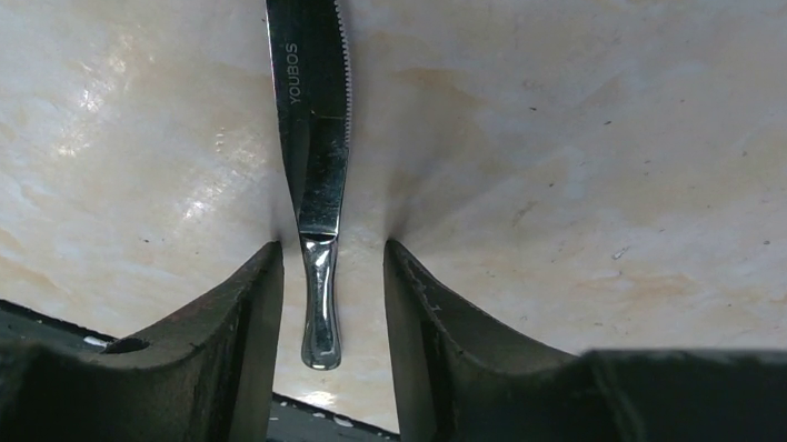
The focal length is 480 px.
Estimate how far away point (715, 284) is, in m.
0.156
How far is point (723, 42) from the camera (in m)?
0.093
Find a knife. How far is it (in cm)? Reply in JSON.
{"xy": [311, 110], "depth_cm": 10.5}
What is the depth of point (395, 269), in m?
0.118
